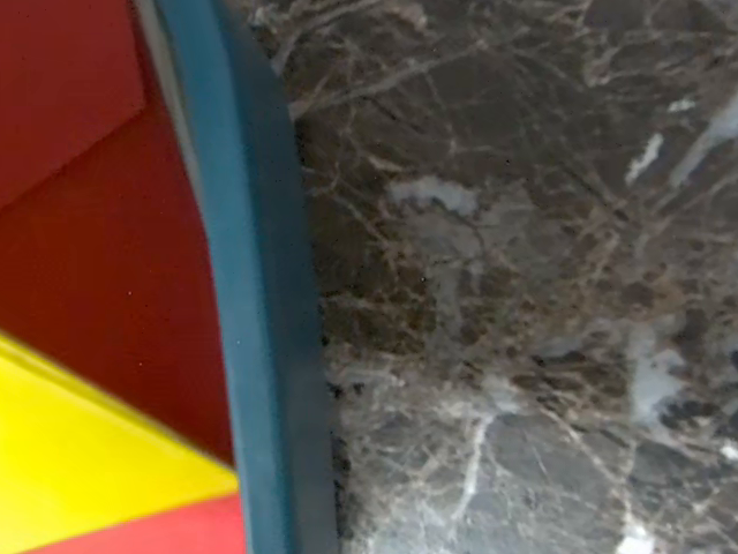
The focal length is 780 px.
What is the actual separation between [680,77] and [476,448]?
70 millimetres

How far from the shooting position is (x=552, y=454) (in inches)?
5.74

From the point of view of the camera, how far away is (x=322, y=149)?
14.7 cm

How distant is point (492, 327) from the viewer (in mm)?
145

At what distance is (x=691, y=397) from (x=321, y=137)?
77 millimetres

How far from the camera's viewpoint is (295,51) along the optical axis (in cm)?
14.5

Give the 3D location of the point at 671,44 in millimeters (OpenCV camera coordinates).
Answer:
(49, -36, 134)

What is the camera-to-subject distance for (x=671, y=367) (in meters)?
0.140

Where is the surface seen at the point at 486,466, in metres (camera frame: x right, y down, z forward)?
(0.020, 0.032, 0.148)

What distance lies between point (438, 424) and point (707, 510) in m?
0.046

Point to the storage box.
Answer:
(262, 234)

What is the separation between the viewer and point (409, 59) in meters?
0.142

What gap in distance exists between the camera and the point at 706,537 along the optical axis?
143mm

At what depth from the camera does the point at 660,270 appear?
13.9 cm
